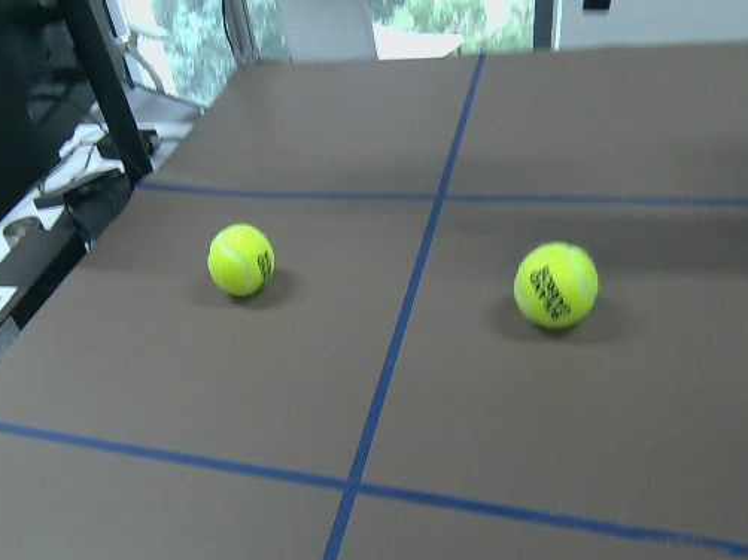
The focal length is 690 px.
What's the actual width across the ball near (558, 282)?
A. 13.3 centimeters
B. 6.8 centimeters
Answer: B.
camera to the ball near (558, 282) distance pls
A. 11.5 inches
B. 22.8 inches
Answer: B.
